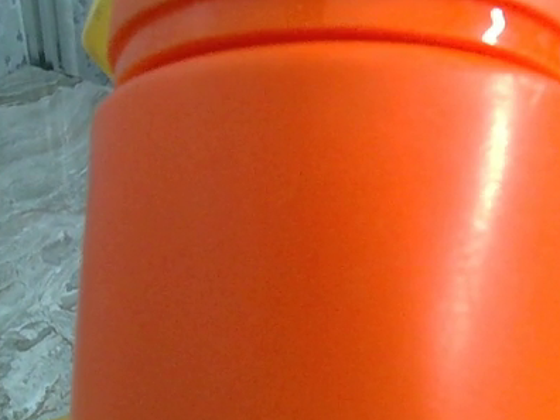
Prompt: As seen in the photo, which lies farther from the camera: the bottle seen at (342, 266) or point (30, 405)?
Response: Point (30, 405)

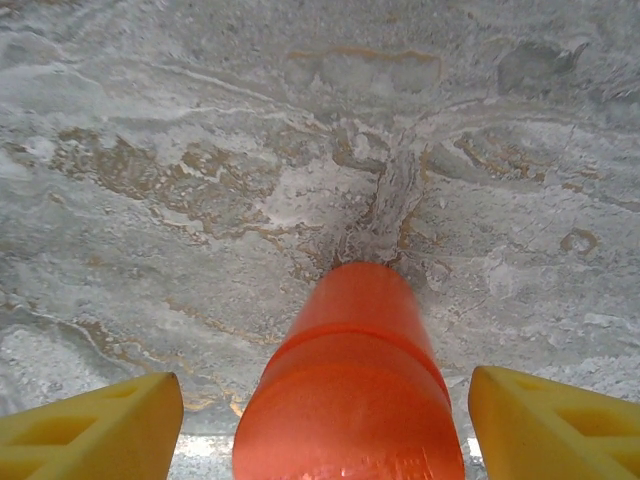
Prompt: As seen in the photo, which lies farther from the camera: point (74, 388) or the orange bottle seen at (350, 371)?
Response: Point (74, 388)

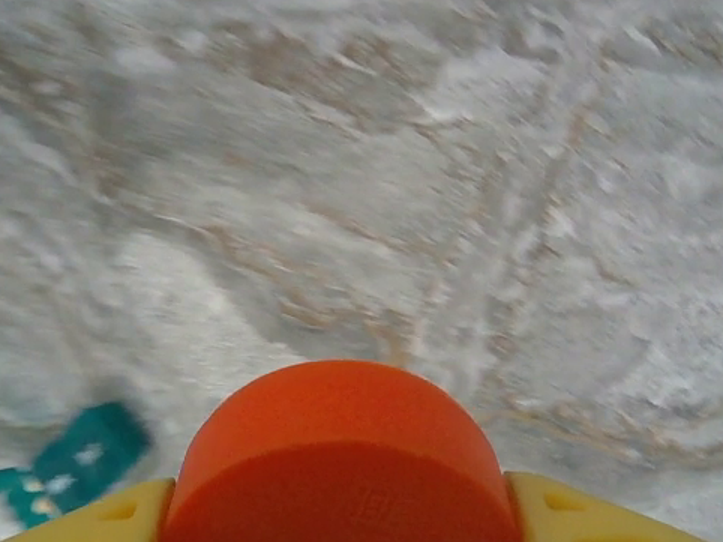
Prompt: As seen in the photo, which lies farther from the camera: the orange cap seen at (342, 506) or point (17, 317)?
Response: Point (17, 317)

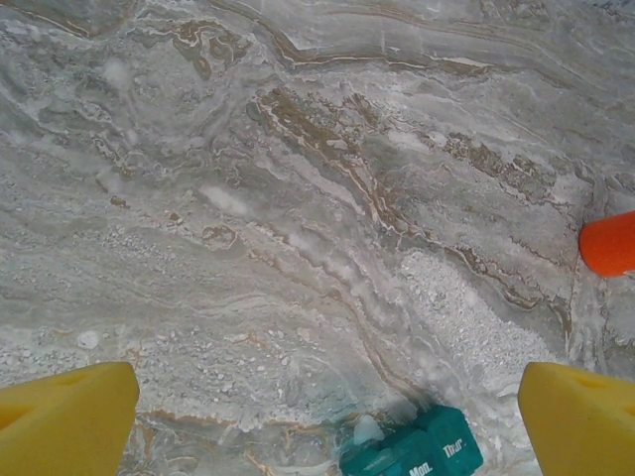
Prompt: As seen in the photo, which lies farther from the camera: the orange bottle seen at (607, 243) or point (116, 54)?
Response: The orange bottle seen at (607, 243)

